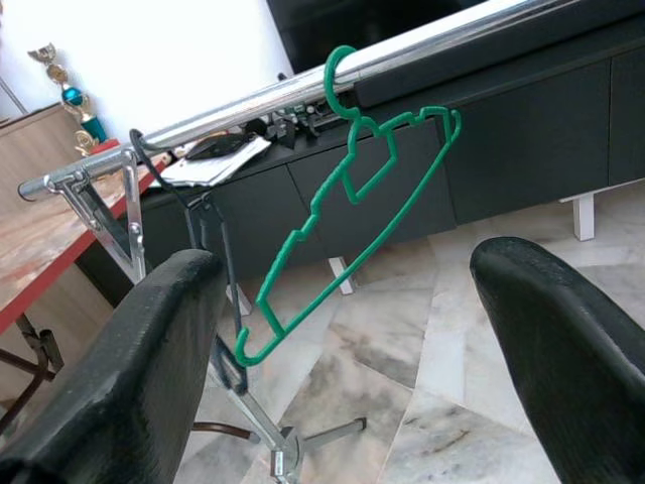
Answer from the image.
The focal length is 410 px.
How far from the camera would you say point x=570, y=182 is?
Around 39.7 in

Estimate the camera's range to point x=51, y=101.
Around 55.4 in

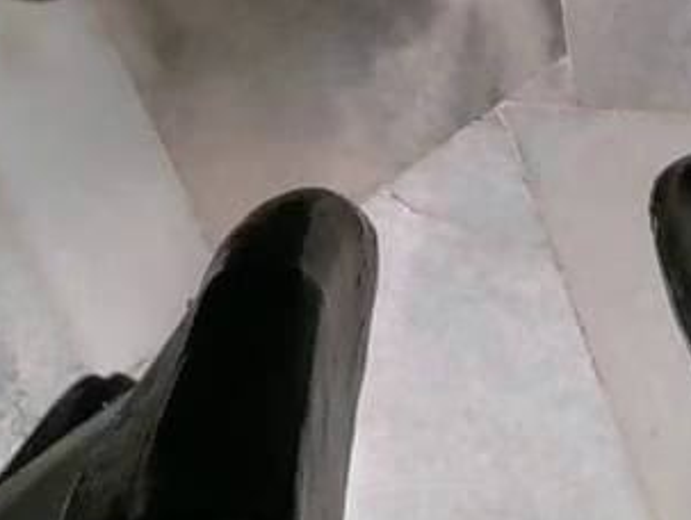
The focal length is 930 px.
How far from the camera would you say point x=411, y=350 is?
Around 26.0 in

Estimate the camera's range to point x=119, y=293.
Around 25.5 in

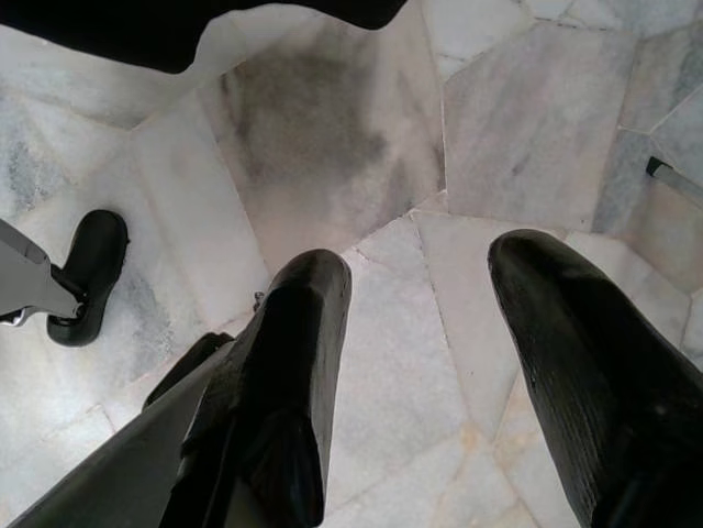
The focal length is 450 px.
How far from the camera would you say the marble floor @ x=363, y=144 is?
Around 25.6 in

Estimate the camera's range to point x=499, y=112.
Around 26.3 in

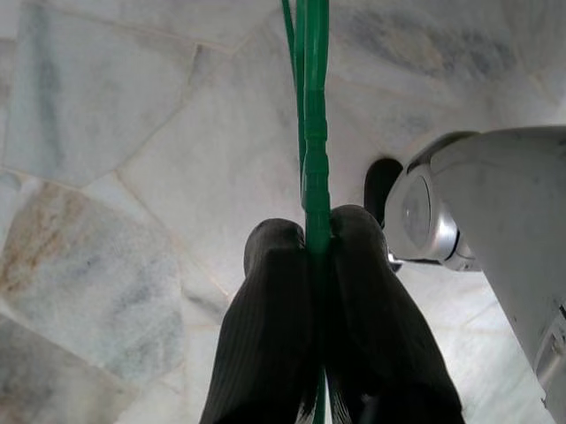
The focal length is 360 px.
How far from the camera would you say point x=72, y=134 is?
Around 25.9 in

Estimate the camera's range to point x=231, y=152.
Around 24.7 in

